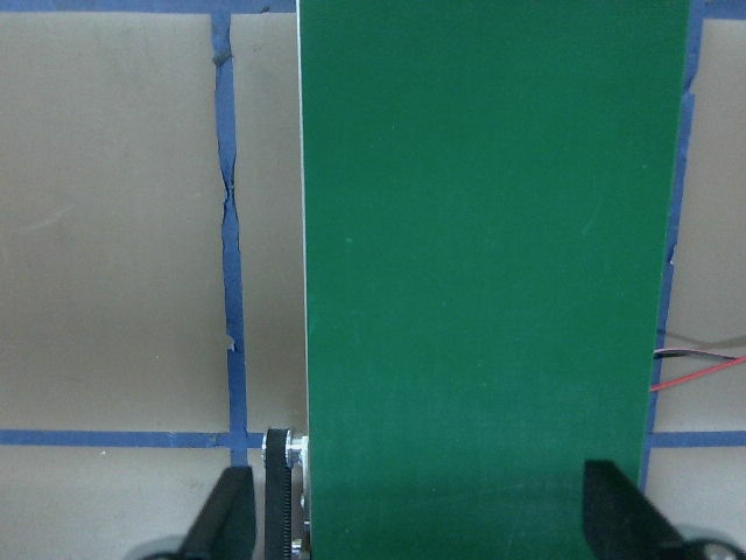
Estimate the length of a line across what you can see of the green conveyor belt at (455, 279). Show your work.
True span ≈ 14.5 cm
Edges: (308, 279), (660, 279)
Apparent span = 660 - 308 = 352 px
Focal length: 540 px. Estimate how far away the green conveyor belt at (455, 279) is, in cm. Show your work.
Depth = focal length × true span / apparent span = 540 × 14.5 / 352 = 22.2 cm
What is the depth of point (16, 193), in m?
0.289
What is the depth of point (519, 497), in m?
0.247
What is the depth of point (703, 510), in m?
0.327
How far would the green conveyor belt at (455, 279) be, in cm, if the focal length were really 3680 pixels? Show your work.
Depth = focal length × true span / apparent span = 3680 × 14.5 / 352 = 151.6 cm
